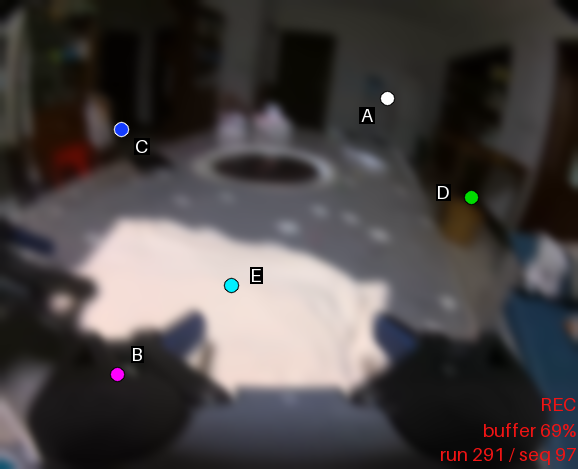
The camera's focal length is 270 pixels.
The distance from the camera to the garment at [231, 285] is 0.21m.
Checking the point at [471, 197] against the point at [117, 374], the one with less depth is the point at [117, 374].
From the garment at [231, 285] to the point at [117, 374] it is 0.16m.
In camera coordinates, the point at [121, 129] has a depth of 3.78m.
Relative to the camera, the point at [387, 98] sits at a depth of 3.97m.
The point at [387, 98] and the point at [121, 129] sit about 4.75m from each other.
